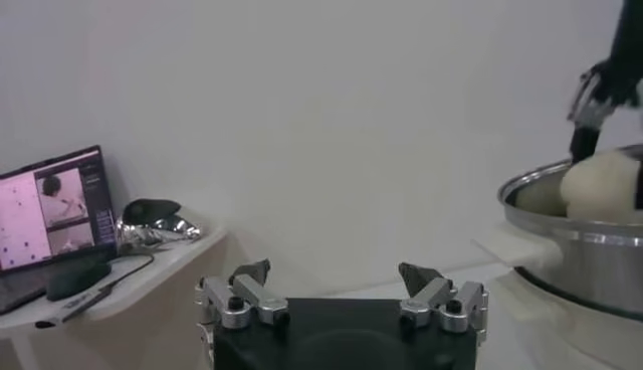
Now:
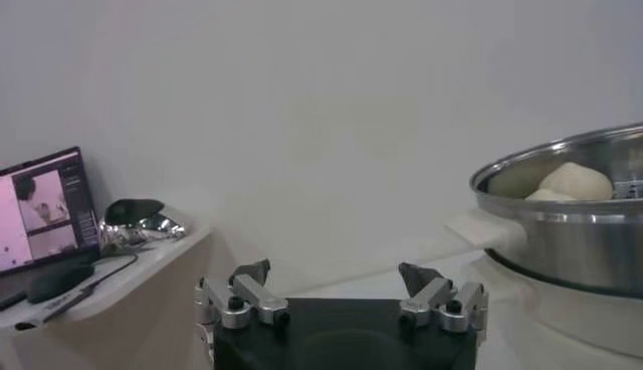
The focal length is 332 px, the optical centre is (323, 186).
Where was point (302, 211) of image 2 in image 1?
[318, 217]
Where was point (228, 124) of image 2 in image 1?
[247, 127]
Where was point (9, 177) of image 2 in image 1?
[31, 174]
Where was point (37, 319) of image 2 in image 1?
[57, 318]
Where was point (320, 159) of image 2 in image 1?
[338, 165]
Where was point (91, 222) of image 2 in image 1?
[109, 221]
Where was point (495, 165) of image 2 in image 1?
[524, 177]
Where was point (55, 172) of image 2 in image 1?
[76, 170]
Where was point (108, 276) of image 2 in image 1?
[125, 277]
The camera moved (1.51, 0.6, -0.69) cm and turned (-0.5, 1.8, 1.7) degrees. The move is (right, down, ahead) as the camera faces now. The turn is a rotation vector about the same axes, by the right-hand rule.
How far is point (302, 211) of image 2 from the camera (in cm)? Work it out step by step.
Match in image 1: (318, 217)
Lens distortion: small
With the camera's turn undone = (318, 217) rotated by (0.5, -1.8, -1.7) degrees = (308, 214)
Parallax in x = 308 - 302 = 6 px, too small to triangulate
Estimated depth ≈ 72.9 cm
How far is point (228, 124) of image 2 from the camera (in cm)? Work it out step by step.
Match in image 1: (247, 127)
Lens distortion: small
With the camera's turn undone = (247, 127) rotated by (0.5, -1.8, -1.7) degrees = (234, 126)
Parallax in x = 234 - 228 = 6 px, too small to triangulate
Estimated depth ≈ 71.4 cm
